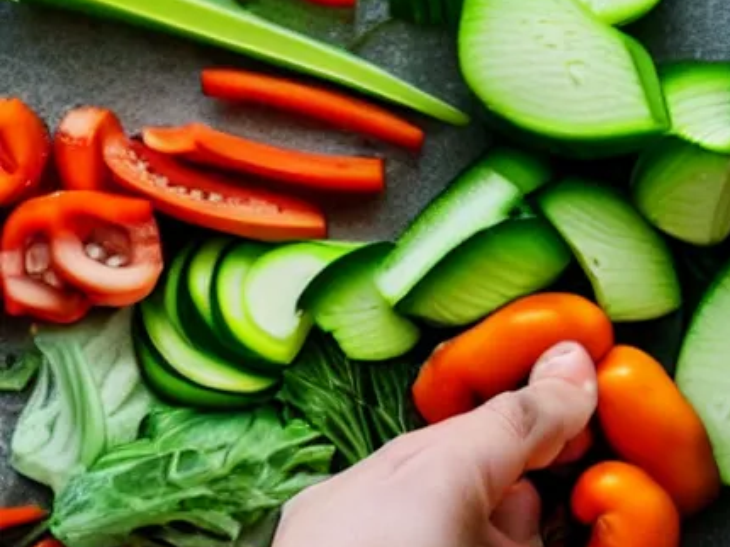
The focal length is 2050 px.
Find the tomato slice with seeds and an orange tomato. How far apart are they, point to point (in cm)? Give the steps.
Tomato slice with seeds: at (106, 245), depth ≈ 79.4 cm
Orange tomato: at (506, 352), depth ≈ 76.1 cm
Offset in the image plane ≈ 16.0 cm
Depth offset = 79.4 − 76.1 = 3.3 cm
Total distance = √(offset in the image plane² + depth offset²) = √(16.0² + 3.3²) = 16.3 cm
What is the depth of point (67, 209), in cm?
78.2
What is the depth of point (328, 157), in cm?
80.4
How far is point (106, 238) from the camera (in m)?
0.793
